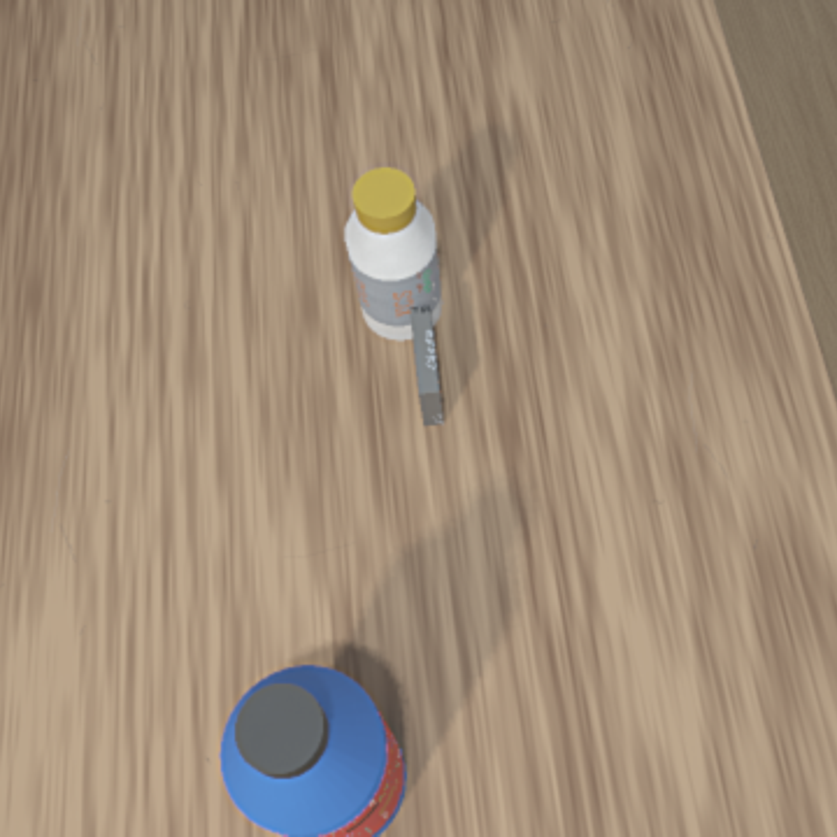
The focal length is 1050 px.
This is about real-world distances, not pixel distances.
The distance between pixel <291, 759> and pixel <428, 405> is 22.8cm.
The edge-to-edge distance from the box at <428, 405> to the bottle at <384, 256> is 0.4cm.
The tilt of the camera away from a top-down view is 26 degrees.
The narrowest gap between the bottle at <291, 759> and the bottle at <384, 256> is 20.3cm.
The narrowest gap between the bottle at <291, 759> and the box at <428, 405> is 15.2cm.
